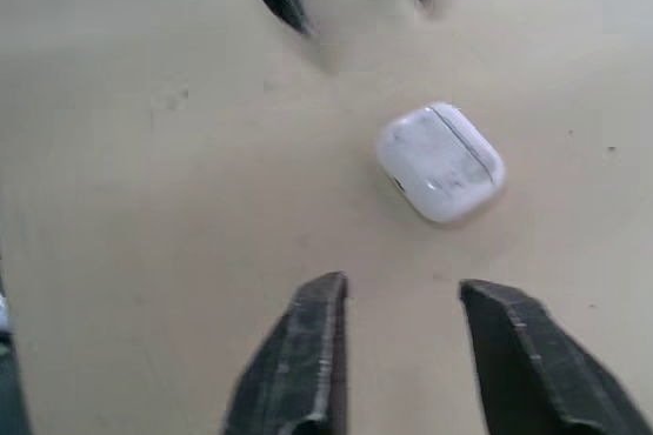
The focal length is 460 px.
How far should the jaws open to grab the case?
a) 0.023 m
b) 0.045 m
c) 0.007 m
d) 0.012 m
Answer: b)
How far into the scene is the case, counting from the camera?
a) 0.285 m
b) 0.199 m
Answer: b)
